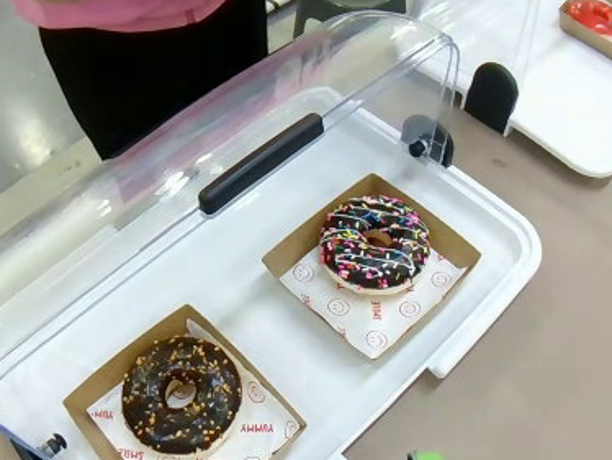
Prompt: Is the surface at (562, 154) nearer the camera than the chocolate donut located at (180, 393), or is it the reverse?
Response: chocolate donut located at (180, 393)

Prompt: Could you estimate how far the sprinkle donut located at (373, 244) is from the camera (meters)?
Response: 0.492

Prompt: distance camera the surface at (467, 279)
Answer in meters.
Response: 0.509

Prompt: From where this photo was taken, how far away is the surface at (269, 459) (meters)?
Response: 0.411

